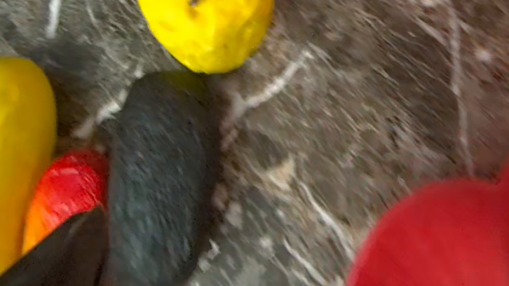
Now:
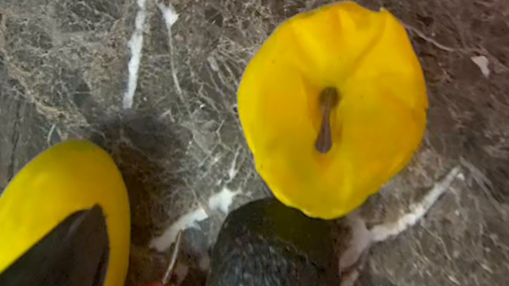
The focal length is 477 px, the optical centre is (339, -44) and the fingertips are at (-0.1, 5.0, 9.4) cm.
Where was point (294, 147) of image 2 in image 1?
[176, 11]
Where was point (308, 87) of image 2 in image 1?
out of view
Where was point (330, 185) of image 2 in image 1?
[202, 33]
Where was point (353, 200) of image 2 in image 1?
[218, 44]
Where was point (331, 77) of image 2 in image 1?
out of view
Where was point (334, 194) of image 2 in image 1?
[205, 39]
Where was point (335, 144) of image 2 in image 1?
[202, 0]
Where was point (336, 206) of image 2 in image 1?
[207, 48]
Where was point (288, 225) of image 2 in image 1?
[176, 77]
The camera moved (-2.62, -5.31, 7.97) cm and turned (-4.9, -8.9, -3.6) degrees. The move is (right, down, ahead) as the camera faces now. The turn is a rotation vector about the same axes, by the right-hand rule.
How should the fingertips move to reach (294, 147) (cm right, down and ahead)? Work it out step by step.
Match in image 1: (176, 11)
Lens distortion: small
Corrected for the turn = (176, 11) rotated by (4.9, 8.9, 3.6) degrees = (254, -39)
Parallax in y = -39 - 147 = -186 px
Pixels from centre = -39 - (-44) = 5 px
Depth = (focal length * move down - pixels from centre * move ahead) / parallax = (477 * (-5.31) - 5 * 7.97) / (-186) = (-2532.87 - 39.85) / (-186) = -2572.72 / (-186) = 13.8 cm
Right of the camera: about -1.3 cm
Down from the camera: about 5.2 cm
From the fingertips = (right, down, depth) - fingertips = (-1.3, 5.2, 13.8) - (-0.1, 5.0, 9.4) = (-1.2, 0.2, 4.4) cm
Between the fingers? no
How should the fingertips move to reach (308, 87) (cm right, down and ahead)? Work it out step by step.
Match in image 1: out of view, so can't triangulate
Depth by eye: about 14.8 cm
Right of the camera: about -0.9 cm
Down from the camera: about 3.8 cm
From the fingertips = (right, down, depth) - fingertips = (-0.9, 3.8, 14.8) - (-0.1, 5.0, 9.4) = (-0.8, -1.2, 5.4) cm
Between the fingers? no
